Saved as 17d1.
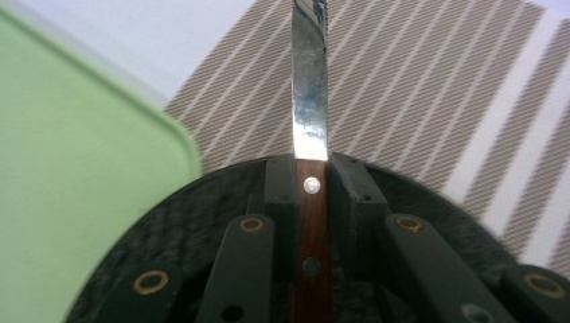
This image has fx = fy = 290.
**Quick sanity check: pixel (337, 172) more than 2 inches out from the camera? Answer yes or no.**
yes

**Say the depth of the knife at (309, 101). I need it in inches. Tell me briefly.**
Maybe 4.0 inches.

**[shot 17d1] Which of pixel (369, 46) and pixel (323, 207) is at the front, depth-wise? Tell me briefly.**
pixel (323, 207)

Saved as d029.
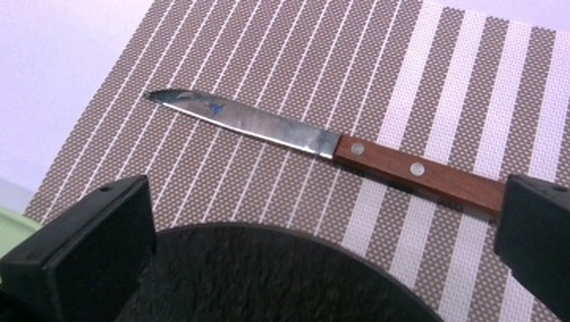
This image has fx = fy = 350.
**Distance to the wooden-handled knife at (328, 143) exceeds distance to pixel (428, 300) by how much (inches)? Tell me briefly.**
Just about 0.9 inches.

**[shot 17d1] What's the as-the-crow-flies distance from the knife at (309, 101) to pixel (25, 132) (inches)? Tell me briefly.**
Just about 6.7 inches.

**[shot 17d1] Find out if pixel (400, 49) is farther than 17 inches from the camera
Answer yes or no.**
no

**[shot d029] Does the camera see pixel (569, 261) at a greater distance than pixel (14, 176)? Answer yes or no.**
no

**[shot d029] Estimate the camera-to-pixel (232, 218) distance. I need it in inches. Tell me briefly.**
Looks like 6.3 inches.

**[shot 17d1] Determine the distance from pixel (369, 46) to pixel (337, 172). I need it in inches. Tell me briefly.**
Best guess: 4.5 inches.

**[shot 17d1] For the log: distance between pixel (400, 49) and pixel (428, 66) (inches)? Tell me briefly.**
About 0.7 inches apart.

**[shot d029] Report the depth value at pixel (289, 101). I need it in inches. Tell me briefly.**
Its depth is about 6.9 inches.

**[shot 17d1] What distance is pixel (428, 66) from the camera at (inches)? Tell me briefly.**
I'd estimate 6.6 inches.

